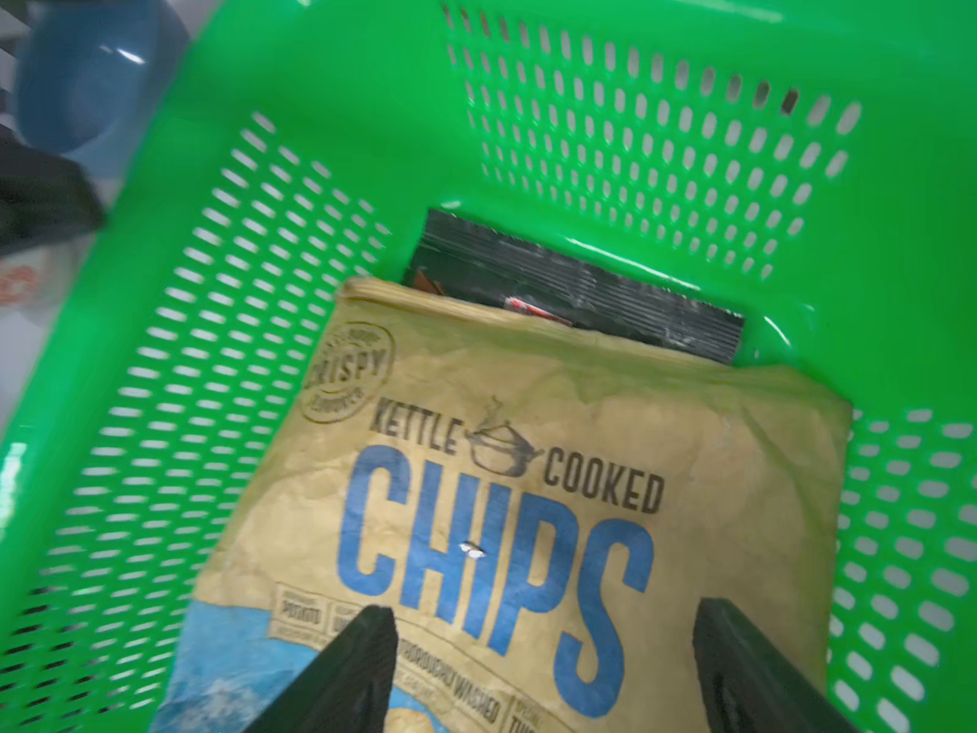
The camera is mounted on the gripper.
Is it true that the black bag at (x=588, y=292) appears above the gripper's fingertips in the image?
yes
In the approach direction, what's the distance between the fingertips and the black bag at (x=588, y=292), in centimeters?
12.8 cm
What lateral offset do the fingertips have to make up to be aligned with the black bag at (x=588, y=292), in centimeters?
right 2.8 cm
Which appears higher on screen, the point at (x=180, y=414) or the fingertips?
the point at (x=180, y=414)
